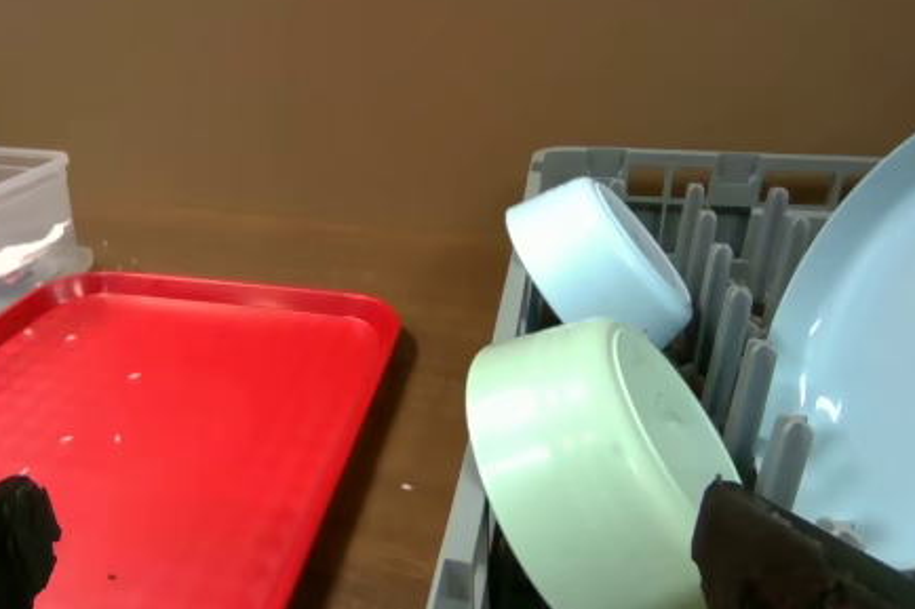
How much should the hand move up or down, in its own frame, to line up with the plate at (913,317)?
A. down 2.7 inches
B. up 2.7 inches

A

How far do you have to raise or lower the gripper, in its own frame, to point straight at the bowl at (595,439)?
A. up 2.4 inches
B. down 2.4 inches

B

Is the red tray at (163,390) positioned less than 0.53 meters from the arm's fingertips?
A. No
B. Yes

B

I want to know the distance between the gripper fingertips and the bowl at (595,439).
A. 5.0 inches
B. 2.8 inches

A

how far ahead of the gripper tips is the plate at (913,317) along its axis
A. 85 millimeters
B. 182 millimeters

B

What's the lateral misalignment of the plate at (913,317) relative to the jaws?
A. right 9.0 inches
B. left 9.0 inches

A

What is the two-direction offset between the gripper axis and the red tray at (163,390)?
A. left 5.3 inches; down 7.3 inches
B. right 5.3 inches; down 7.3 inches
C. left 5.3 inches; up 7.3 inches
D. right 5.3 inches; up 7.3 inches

A

